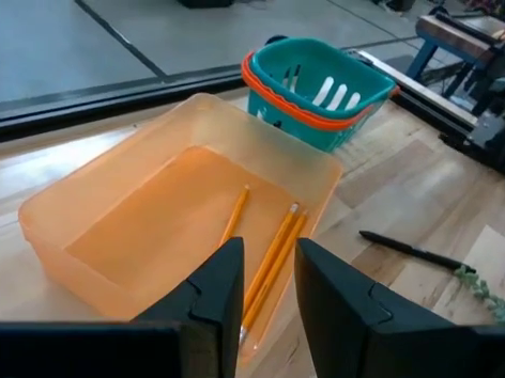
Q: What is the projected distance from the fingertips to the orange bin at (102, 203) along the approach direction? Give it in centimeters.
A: Roughly 20 cm.
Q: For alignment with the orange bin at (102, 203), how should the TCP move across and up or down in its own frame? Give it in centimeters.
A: You'd move 14 cm to the left and 6 cm down.
